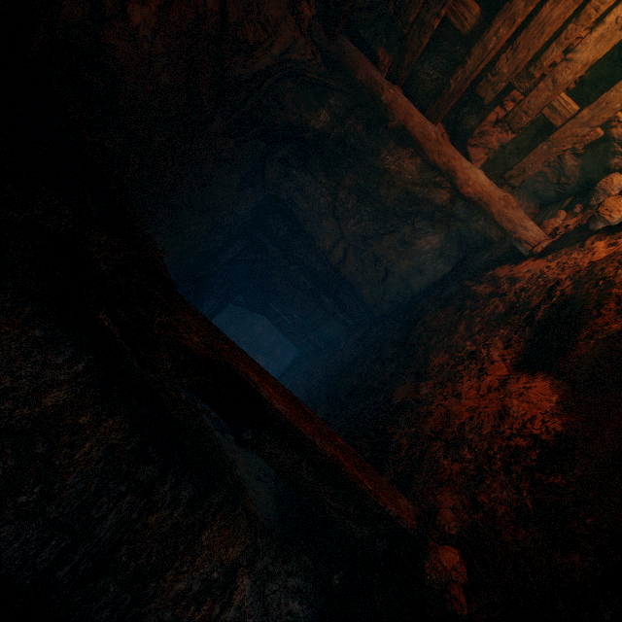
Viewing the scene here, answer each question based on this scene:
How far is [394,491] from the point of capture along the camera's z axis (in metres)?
2.37

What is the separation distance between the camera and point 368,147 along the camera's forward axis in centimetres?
533

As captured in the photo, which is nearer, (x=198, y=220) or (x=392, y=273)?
(x=198, y=220)

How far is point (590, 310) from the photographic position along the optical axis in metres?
2.41

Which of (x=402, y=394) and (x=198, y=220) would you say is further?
(x=198, y=220)

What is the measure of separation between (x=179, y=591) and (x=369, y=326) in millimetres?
6952

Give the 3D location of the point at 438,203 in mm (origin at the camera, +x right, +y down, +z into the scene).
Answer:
(2289, -1923, 5570)

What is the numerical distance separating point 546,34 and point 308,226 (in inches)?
213

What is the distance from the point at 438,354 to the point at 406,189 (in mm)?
3132

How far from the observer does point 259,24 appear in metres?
3.74

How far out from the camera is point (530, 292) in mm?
3654

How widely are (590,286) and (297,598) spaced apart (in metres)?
3.57

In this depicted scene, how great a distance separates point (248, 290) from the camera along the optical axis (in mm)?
11828

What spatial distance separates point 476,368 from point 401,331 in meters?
2.46

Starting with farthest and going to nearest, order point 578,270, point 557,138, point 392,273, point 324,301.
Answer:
point 324,301
point 392,273
point 557,138
point 578,270

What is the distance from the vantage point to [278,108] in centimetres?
500

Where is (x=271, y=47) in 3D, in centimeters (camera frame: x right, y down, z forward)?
(-50, -338, 399)

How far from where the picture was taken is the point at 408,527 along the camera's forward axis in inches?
87.3

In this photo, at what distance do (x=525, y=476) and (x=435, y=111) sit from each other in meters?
4.24

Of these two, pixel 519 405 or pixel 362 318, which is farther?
pixel 362 318

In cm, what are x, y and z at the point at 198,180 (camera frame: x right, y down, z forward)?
(-190, -221, 527)

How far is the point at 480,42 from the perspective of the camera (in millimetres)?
3385

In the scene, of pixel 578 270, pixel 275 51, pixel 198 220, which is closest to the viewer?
pixel 578 270
